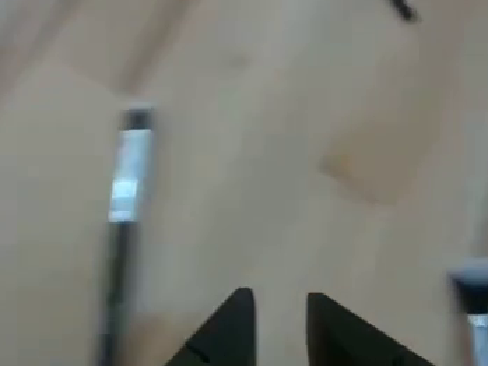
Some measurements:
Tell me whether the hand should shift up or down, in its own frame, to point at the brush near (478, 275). down
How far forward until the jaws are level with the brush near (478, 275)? approximately 11.0 cm
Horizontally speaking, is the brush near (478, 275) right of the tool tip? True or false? true
